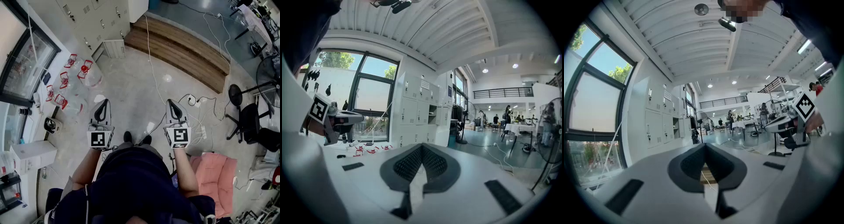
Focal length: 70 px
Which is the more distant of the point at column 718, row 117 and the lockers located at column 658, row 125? Of the two, the point at column 718, row 117 and the lockers located at column 658, row 125, the farther is the point at column 718, row 117.
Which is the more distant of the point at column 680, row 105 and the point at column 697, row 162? Of the two, the point at column 680, row 105 and the point at column 697, row 162, the farther is the point at column 680, row 105.
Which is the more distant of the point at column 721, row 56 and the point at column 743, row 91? Of the two, the point at column 721, row 56 and the point at column 743, row 91, the farther is the point at column 743, row 91.
